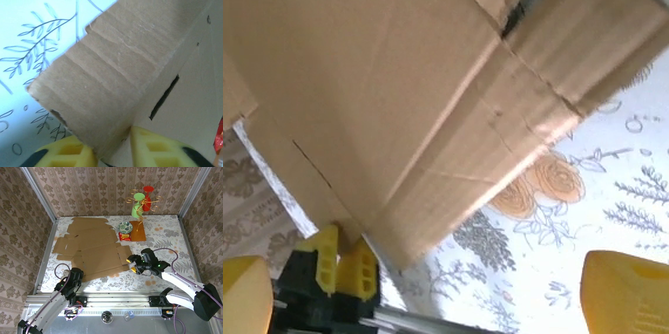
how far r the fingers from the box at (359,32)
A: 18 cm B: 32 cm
A
